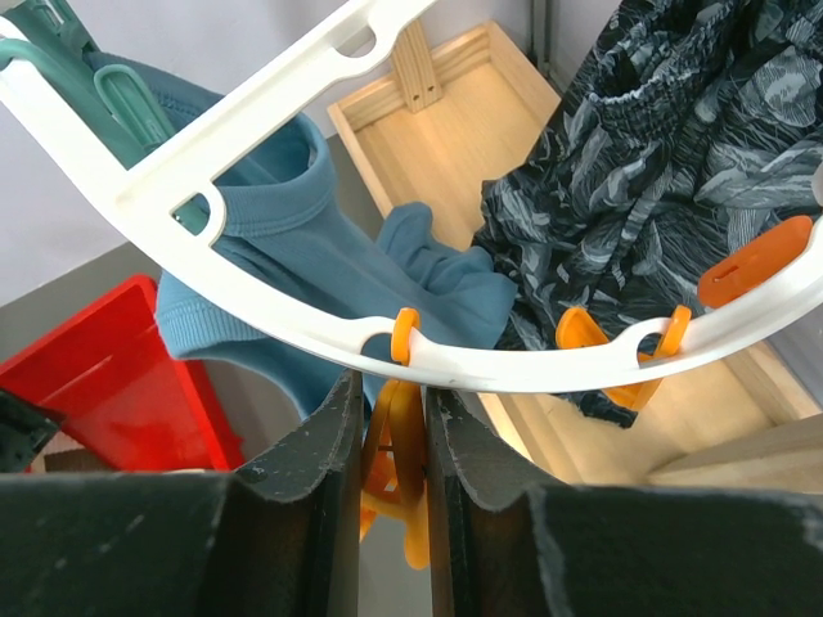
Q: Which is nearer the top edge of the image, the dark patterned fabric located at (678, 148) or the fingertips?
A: The dark patterned fabric located at (678, 148) is nearer the top of the image than the fingertips.
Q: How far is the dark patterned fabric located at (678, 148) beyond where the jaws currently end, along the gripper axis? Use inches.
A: The dark patterned fabric located at (678, 148) is 5.9 inches ahead.
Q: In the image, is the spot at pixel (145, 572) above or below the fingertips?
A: The spot at pixel (145, 572) appears below the fingertips in the image.
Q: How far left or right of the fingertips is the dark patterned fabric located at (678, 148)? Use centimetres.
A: From here, 14.2 centimetres right.
